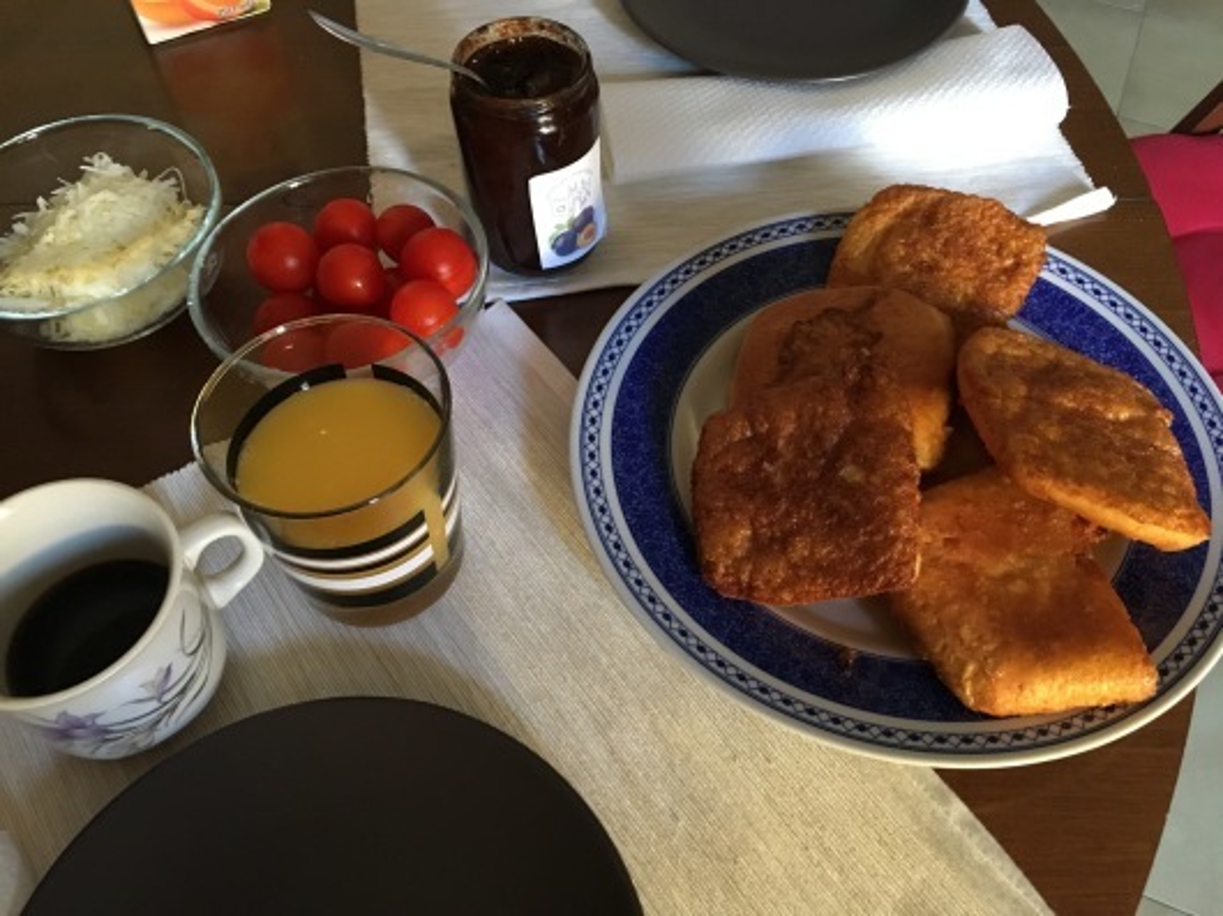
Q: Please estimate the real-world length of the glass jar of chocolate spread seen at <531, 141>, taking its longest visible dimension. A rough figure will do.
A: roughly 0.11 m
Q: Please estimate the real-world length of the glass bowl of cherry tomato seen at <342, 259>, taking its longest visible dimension. A rough figure will do.
A: roughly 0.13 m
Q: Please estimate the real-world length of the white paper napkin seen at <838, 114>, taking its longest visible dimension. A rough figure will do.
A: roughly 0.23 m
Q: 0.043 m wide hole, the fried bread slice seen at <808, 485> pass or not
True or false?
A: false
